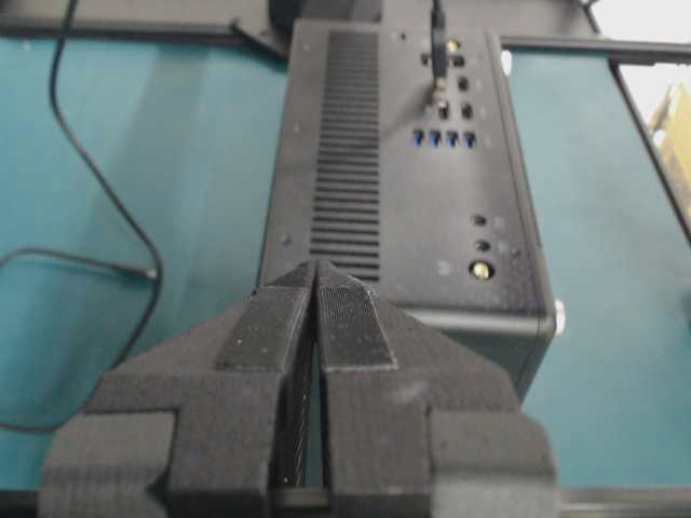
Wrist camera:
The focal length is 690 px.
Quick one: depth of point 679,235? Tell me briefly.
Somewhere near 592 mm.
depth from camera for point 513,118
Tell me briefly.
Approximately 356 mm.
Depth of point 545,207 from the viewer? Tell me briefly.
Its depth is about 604 mm.
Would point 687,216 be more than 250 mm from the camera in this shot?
yep
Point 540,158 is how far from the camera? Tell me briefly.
I'd estimate 649 mm.
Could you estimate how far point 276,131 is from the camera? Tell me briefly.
Estimated at 652 mm.
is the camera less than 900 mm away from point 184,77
yep
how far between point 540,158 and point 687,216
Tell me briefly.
It comes to 139 mm.
